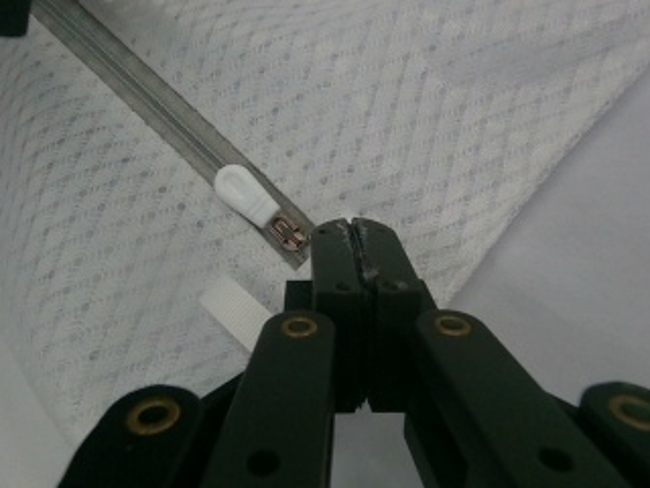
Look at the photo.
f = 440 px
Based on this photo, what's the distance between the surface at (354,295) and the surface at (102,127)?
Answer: Around 0.125 metres.
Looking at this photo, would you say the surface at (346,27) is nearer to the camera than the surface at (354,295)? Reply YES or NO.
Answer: NO
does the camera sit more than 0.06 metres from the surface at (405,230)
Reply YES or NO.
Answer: YES
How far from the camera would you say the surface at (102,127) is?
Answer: It's 0.154 metres away.
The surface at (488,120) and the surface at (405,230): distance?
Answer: 0.040 metres or so.
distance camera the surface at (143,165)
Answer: About 0.144 metres.
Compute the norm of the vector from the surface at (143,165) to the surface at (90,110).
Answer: About 0.037 metres, straight-line.
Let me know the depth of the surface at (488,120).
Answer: I'd estimate 0.124 metres.
